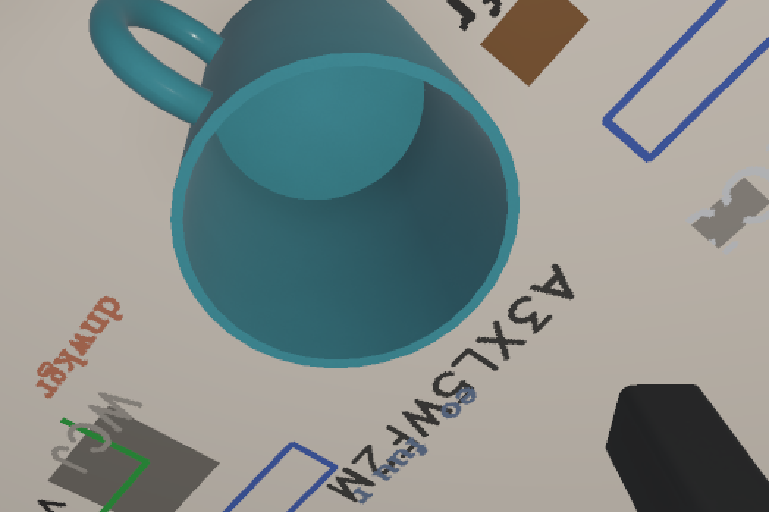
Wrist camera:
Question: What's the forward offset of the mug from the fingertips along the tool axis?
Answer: 19.3 centimetres

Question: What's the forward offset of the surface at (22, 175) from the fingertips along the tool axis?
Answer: 19.2 centimetres

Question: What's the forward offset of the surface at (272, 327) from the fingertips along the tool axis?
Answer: 9.4 centimetres

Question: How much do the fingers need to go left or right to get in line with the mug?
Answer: 2.0 centimetres to the right

